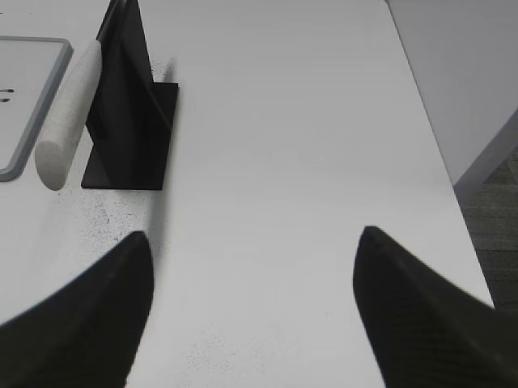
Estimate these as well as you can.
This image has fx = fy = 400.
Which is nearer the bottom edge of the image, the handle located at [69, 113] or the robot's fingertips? the robot's fingertips
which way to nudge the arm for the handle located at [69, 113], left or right left
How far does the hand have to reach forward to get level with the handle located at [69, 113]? 157 mm
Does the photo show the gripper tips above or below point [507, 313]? above
